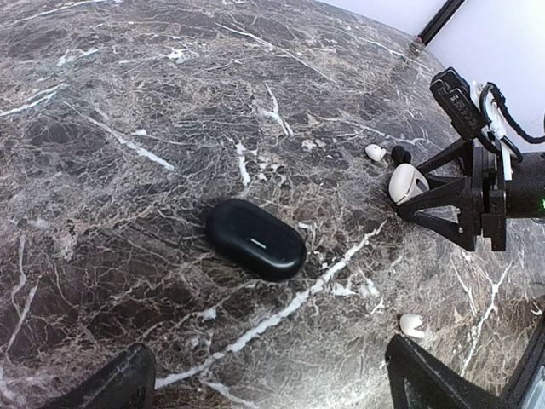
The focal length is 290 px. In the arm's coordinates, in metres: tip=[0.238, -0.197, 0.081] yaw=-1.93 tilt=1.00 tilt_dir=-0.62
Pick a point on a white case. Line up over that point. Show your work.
White case: pixel (407, 181)
Where the gripper would land: (224, 360)
Gap right in the picture ≈ 0.160 m
Gap up in the picture ≈ 0.146 m
Picture right, in the arm's axes = (cos(yaw), sin(yaw)) = (cos(-1.93), sin(-1.93)) = (-0.352, -0.936)
Picture up, in the arm's axes = (-sin(yaw), cos(yaw)) = (0.936, -0.352)
Move = gap right × picture right + gap up × picture up = 0.160 × (-0.352, -0.936) + 0.146 × (0.936, -0.352) = (0.080, -0.201) m
New position = tip + move = (0.238, -0.197) + (0.080, -0.201) = (0.318, -0.398) m
Distance to move = √(0.080² + (-0.201)²) = 0.216 m
Lined up before the move (within 0.02 m)? 0.216 ≥ 0.02, so no
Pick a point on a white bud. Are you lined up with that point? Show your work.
White bud: pixel (412, 324)
Where the gripper would land: (224, 360)
Gap right in the picture ≈ 0.142 m
Gap up in the picture ≈ 0.019 m
Picture right, in the arm's axes = (cos(yaw), sin(yaw)) = (cos(-1.93), sin(-1.93)) = (-0.352, -0.936)
Picture up, in the arm's axes = (-sin(yaw), cos(yaw)) = (0.936, -0.352)
Move = gap right × picture right + gap up × picture up = 0.142 × (-0.352, -0.936) + 0.019 × (0.936, -0.352) = (-0.032, -0.140) m
New position = tip + move = (0.238, -0.197) + (-0.032, -0.140) = (0.206, -0.337) m
Distance to move = √((-0.032)² + (-0.140)²) = 0.144 m
Lined up (within 0.02 m)? 0.144 ≥ 0.02, so no
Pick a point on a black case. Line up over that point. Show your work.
Black case: pixel (255, 239)
Where the gripper would land: (224, 360)
Gap right in the picture ≈ 0.010 m
Gap up in the picture ≈ 0.070 m
Picture right, in the arm's axes = (cos(yaw), sin(yaw)) = (cos(-1.93), sin(-1.93)) = (-0.352, -0.936)
Picture up, in the arm's axes = (-sin(yaw), cos(yaw)) = (0.936, -0.352)
Move = gap right × picture right + gap up × picture up = 0.010 × (-0.352, -0.936) + 0.070 × (0.936, -0.352) = (0.062, -0.034) m
New position = tip + move = (0.238, -0.197) + (0.062, -0.034) = (0.300, -0.231) m
Distance to move = √(0.062² + (-0.034)²) = 0.071 m
Lined up before the move (within 0.02 m)? 0.071 ≥ 0.02, so no
